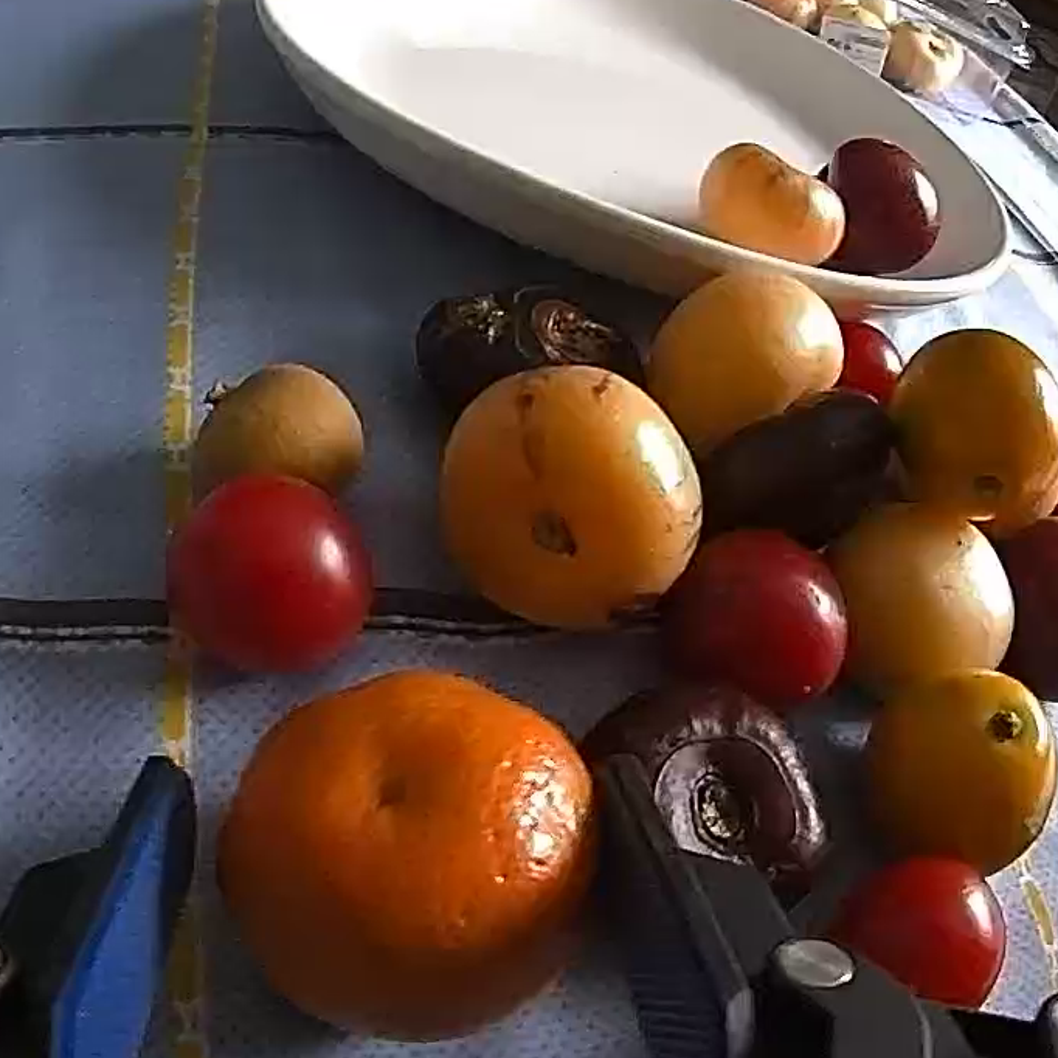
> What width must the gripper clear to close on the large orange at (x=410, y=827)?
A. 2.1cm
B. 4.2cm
B. 4.2cm
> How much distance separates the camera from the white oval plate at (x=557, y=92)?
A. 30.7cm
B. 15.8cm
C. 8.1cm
A. 30.7cm
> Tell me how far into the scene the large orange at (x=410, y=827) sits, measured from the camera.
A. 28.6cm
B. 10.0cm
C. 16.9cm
B. 10.0cm
